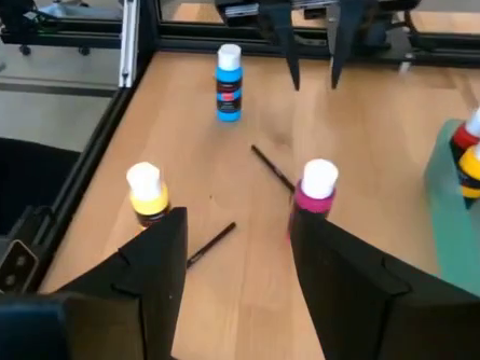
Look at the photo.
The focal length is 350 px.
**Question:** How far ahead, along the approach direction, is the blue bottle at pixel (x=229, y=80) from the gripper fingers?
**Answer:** 34 cm.

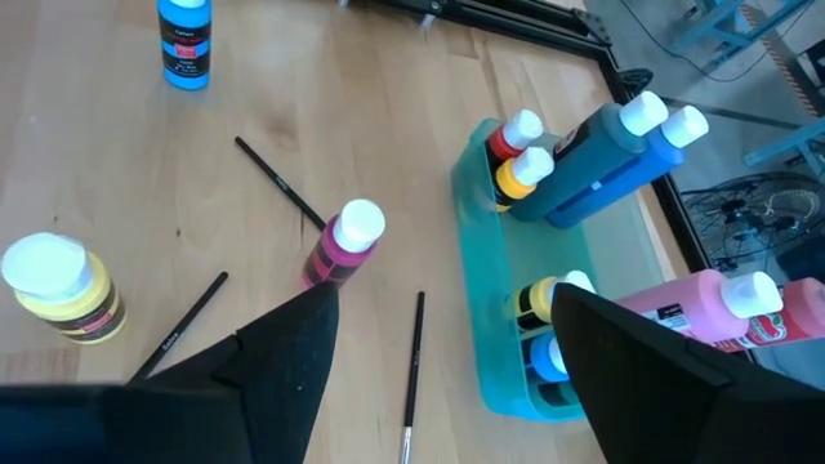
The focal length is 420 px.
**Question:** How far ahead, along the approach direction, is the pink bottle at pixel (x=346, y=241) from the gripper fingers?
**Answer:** 13 cm.

